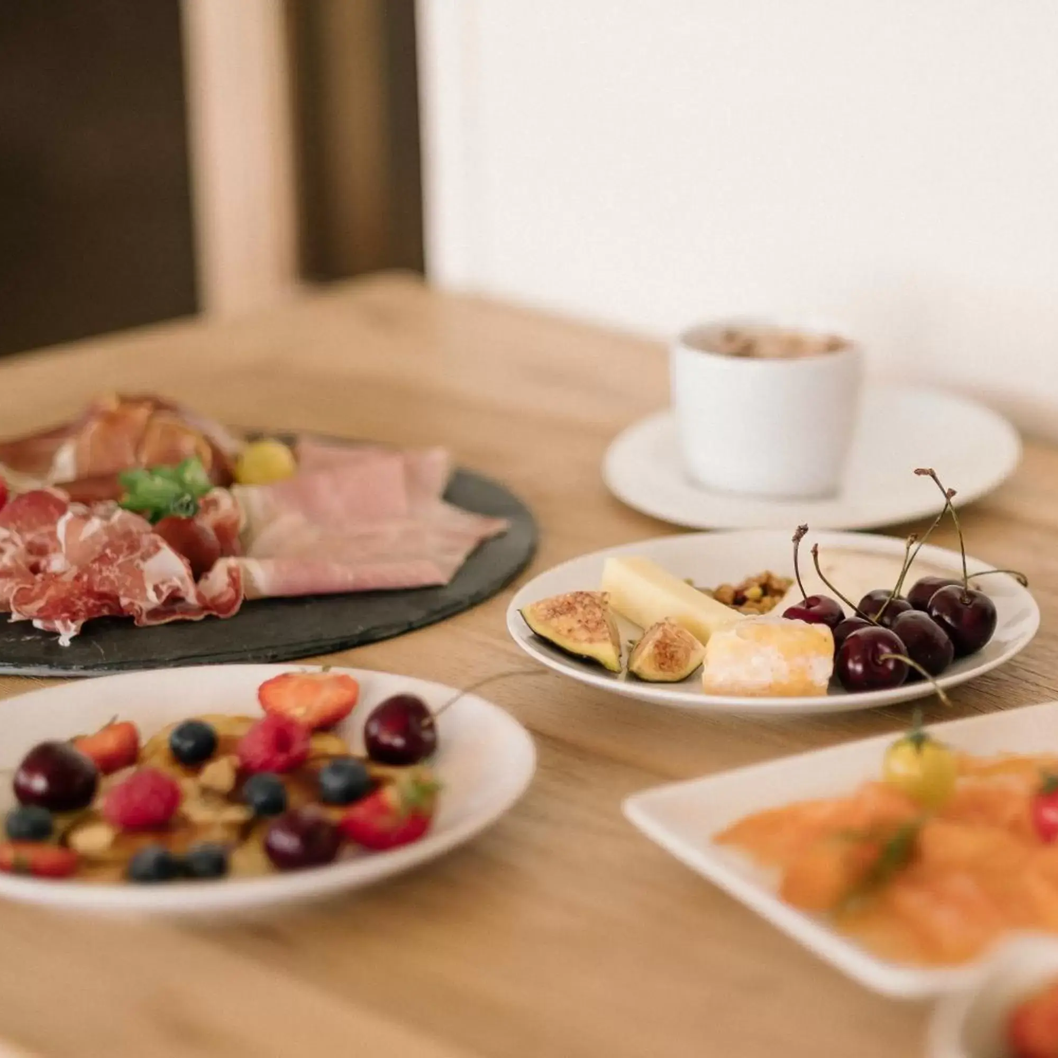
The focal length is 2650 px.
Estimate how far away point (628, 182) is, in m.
1.36
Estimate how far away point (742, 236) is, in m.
1.32
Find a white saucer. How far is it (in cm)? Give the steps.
Pixel: (776, 555)
Endpoints: (505, 617), (1038, 608)
Size in pixels = sqrt((1038 - 505)^2 + (617 - 608)^2) = 533 px
True size: about 19.5 cm
Depth = focal length * true size / size in pixels = 2650 * 19.5 / 533 = 97.0 cm
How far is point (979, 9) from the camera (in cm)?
117.5
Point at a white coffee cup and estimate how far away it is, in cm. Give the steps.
Pixel: (765, 413)
Endpoints: (672, 388), (851, 437)
Size in pixels = sqrt((851 - 672)^2 + (437 - 388)^2) = 186 px
True size: about 7.5 cm
Depth = focal length * true size / size in pixels = 2650 * 7.5 / 186 = 106.9 cm
